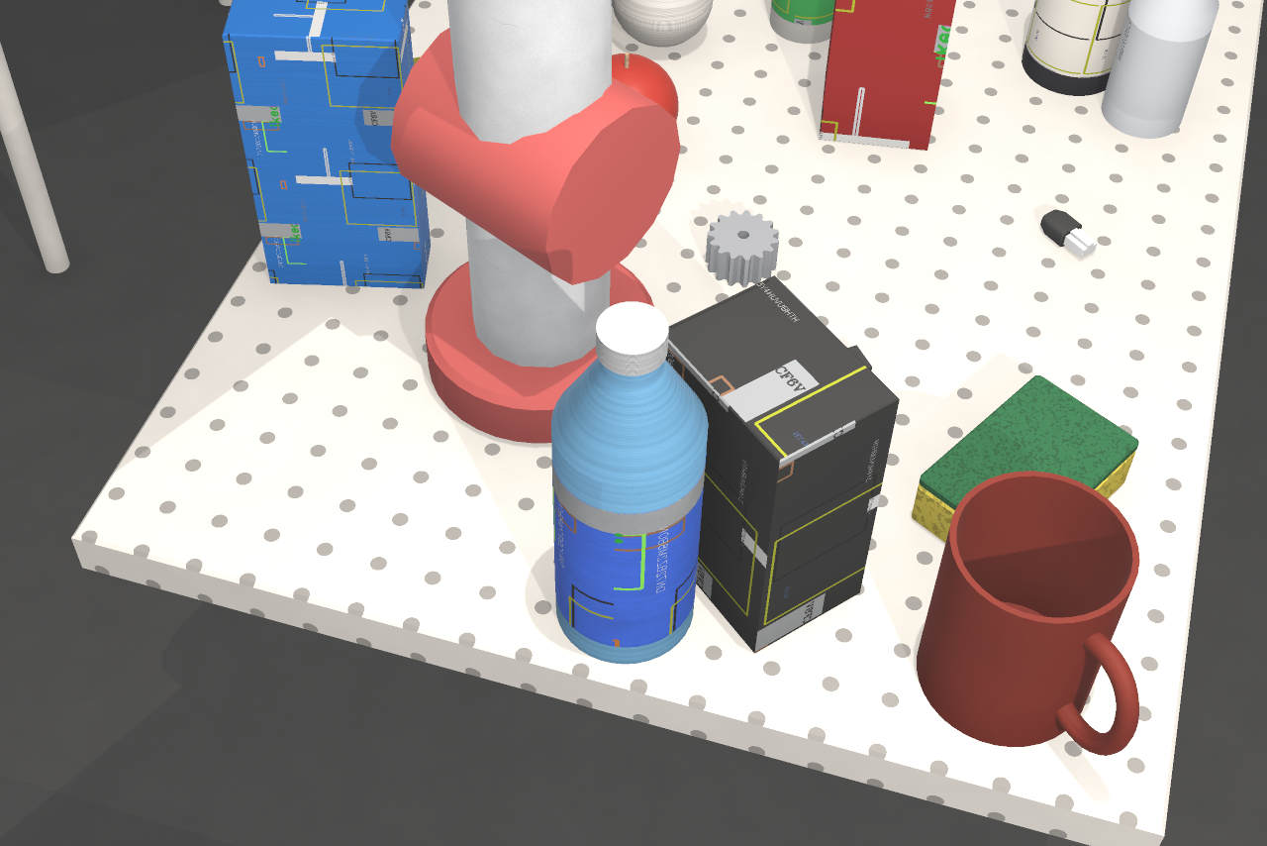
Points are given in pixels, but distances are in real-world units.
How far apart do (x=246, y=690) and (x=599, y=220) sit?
3.335 ft

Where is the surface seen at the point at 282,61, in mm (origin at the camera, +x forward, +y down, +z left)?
(893, -183, 178)

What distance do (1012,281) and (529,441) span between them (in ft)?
1.00

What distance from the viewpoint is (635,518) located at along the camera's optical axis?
765 mm

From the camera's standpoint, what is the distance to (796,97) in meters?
1.13

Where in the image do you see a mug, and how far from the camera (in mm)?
(1016, 653), 771 mm

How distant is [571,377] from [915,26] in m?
0.31

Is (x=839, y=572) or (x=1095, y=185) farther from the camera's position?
(x=1095, y=185)

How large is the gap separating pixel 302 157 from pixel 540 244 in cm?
19.1

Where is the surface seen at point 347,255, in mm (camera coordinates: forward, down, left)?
(996, -95, 162)

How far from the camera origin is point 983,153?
1.10 m

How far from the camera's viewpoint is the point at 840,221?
1.06 m

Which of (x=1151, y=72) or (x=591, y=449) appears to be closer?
(x=591, y=449)

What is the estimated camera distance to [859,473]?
795 millimetres

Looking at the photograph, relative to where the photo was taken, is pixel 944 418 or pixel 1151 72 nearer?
pixel 944 418

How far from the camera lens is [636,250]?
1040mm

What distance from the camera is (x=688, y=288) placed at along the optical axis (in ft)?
3.35

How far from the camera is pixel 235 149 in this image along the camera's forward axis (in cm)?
223.4

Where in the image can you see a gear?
(741,248)
